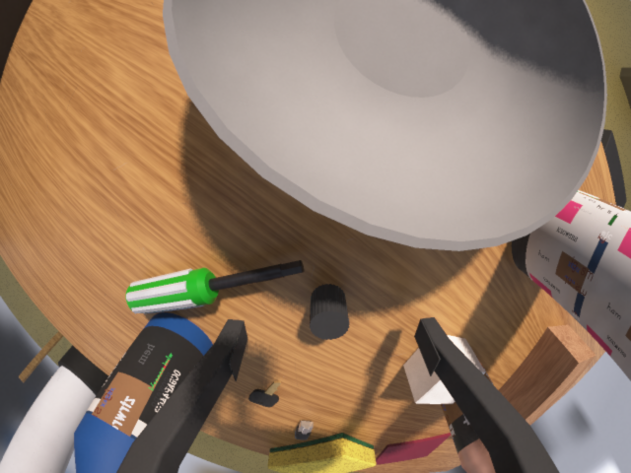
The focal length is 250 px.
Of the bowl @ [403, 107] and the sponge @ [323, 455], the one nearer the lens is the bowl.
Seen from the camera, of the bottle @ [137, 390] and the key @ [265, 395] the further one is the key.
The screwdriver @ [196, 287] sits 11.1cm from the camera.
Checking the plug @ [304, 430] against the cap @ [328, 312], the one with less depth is the cap.
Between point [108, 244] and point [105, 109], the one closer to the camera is point [105, 109].
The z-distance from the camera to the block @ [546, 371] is 13.6cm.
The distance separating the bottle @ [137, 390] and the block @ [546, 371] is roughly 32.1cm.
